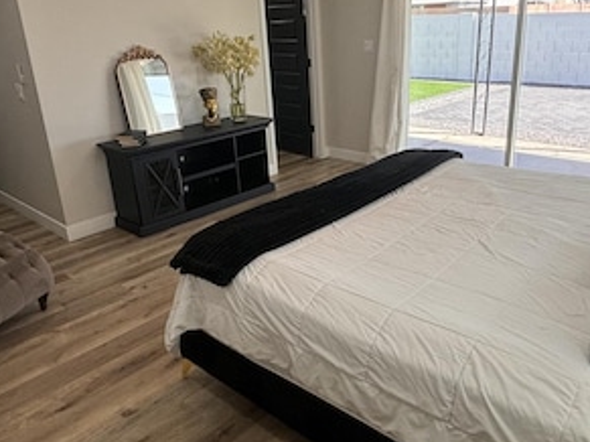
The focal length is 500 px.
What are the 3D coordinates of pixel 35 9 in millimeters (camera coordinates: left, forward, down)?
(1742, 3509, -1456)

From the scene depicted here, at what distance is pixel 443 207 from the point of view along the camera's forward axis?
2.46 meters

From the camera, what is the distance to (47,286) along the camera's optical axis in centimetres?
291

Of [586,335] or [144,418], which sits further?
[144,418]

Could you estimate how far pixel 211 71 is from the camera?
14.7 ft

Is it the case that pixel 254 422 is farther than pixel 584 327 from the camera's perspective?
Yes

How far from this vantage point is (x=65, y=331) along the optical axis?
9.47 ft

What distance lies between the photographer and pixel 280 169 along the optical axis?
220 inches

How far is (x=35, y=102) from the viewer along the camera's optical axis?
3731mm

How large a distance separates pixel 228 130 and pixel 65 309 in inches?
75.2

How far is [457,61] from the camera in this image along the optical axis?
4852 mm

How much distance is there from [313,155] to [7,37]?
126 inches

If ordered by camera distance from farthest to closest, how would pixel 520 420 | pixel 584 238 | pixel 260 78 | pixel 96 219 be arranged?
1. pixel 260 78
2. pixel 96 219
3. pixel 584 238
4. pixel 520 420

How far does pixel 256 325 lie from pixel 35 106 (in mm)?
2800

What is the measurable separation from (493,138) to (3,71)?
4.33 m

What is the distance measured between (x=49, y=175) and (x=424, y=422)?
11.4 ft

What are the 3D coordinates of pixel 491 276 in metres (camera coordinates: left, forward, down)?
(-0.73, 1.79, 0.20)

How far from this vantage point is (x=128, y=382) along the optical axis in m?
2.47

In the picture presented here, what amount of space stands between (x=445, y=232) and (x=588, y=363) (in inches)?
37.9

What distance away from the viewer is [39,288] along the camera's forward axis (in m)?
2.86

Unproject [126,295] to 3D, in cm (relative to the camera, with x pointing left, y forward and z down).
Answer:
(102, 323, 45)

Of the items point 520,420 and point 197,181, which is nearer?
point 520,420

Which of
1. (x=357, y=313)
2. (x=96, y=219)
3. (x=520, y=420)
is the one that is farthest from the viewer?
(x=96, y=219)
